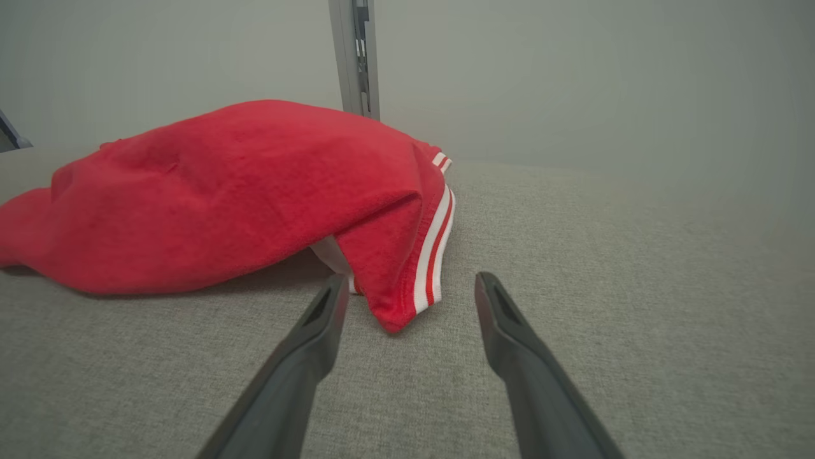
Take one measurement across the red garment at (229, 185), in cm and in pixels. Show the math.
Physical size ≈ 10.3 cm
Endpoints: (217, 282), (240, 103)
Apparent size = √((240 − 217)² + (282 − 103)²) = 180 px
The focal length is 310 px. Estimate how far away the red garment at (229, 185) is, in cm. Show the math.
Depth = focal length × physical size / apparent size = 310 × 10.3 / 180 = 17.7 cm
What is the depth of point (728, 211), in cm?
27.9
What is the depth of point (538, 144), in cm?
58.3
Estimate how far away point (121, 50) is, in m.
0.602
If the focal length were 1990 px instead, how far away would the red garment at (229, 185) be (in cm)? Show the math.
Depth = focal length × physical size / apparent size = 1990 × 10.3 / 180 = 113.9 cm
